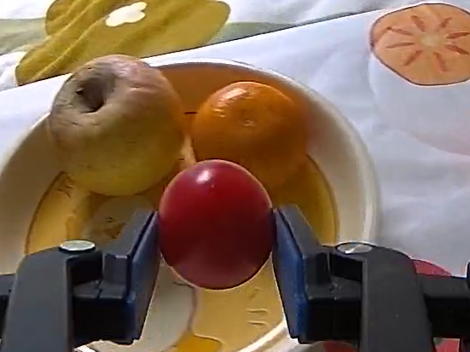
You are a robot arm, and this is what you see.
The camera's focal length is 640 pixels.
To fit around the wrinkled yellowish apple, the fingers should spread 6.7 cm.
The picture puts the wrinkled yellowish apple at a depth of 30.0 cm.
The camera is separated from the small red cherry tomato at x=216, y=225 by 13.8 cm.
